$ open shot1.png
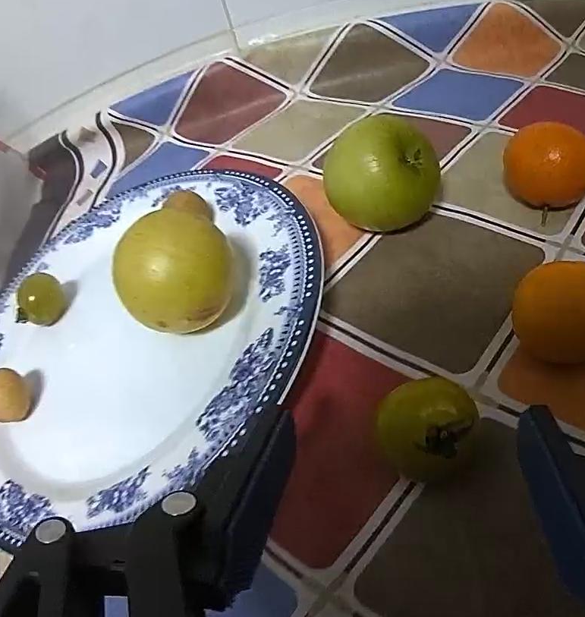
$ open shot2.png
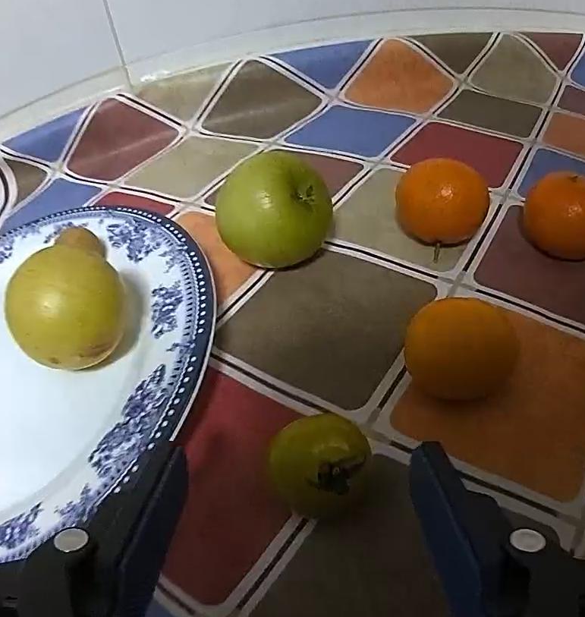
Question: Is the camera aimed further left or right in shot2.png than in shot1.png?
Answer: right

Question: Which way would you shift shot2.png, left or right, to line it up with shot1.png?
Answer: right

